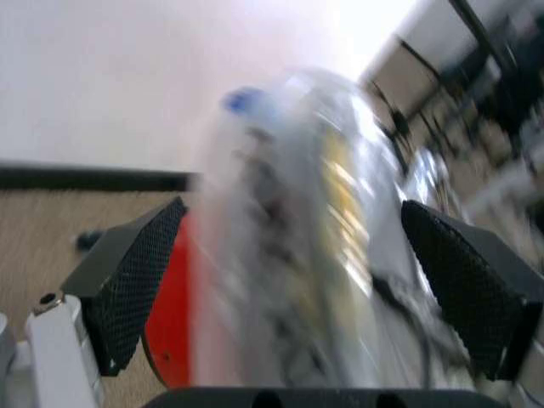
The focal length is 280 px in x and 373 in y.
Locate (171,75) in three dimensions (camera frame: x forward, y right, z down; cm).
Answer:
(43.7, -15.7, -15.9)

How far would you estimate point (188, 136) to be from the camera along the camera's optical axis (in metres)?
0.545

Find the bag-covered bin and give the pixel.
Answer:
(289, 254)

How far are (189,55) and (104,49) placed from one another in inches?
4.54

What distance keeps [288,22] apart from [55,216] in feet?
1.533

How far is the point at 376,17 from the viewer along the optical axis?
1.732 feet

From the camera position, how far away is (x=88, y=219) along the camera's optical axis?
501 mm

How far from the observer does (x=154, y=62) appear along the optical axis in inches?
16.15

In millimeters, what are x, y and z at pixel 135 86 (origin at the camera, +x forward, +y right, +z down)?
(424, -208, -142)

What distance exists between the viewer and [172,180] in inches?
23.98

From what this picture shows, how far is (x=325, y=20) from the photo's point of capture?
19.07 inches

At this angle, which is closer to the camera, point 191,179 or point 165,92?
point 165,92

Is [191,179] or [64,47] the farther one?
[191,179]

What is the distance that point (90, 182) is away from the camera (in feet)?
1.673

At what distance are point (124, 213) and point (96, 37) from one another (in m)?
0.267

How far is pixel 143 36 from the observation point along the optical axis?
0.378 m

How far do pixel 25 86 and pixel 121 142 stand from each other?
0.473ft

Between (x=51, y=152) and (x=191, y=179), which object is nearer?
(x=51, y=152)
